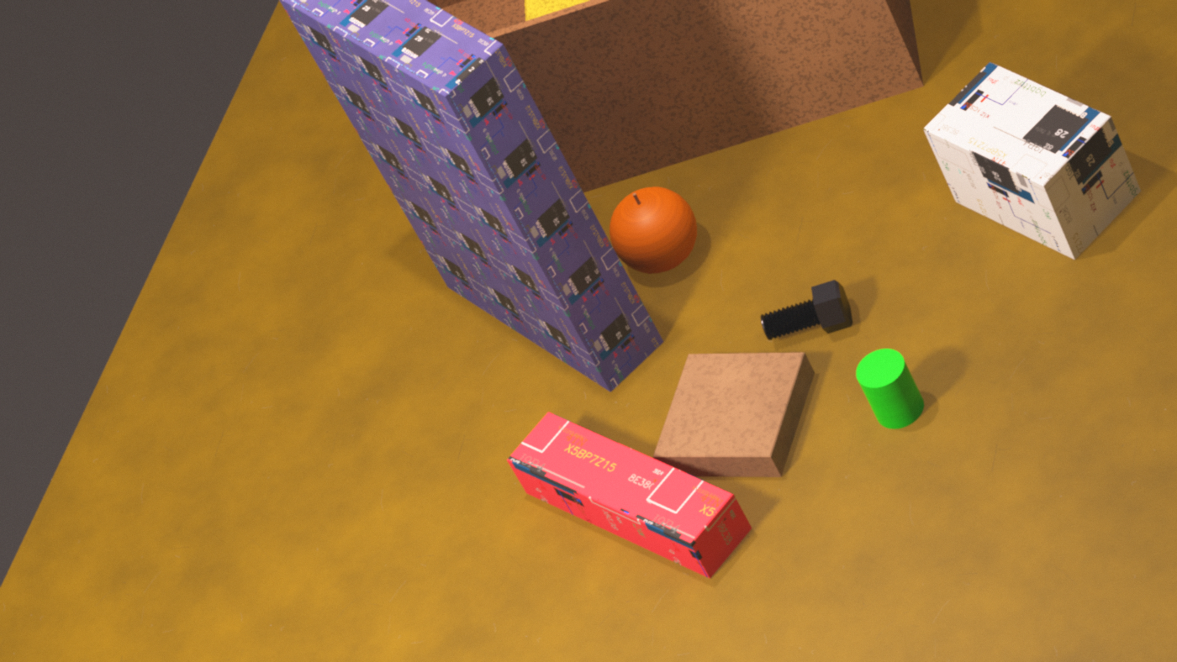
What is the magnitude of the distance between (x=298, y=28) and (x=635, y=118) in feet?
0.95

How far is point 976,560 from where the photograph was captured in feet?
8.96

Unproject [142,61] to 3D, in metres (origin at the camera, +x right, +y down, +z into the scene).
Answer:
(-0.488, -0.295, 4.559)

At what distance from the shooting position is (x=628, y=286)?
292.5 cm

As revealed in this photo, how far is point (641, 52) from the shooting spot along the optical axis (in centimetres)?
300.8

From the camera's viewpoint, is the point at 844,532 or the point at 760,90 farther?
the point at 760,90

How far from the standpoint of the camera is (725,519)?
2798mm

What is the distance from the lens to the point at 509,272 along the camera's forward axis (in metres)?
2.93

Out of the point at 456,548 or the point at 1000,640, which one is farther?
the point at 456,548

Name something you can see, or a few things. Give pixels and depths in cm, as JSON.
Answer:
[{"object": "bolt", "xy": [811, 312], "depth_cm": 290.7}]

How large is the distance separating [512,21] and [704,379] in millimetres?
478

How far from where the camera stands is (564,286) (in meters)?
2.88

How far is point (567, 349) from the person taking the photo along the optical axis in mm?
2962

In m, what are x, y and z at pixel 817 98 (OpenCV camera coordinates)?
(0.168, -0.170, 3.050)

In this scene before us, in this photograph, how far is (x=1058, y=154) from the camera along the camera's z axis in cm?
283.7

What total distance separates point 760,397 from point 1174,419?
293 millimetres

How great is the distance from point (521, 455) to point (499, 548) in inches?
2.61
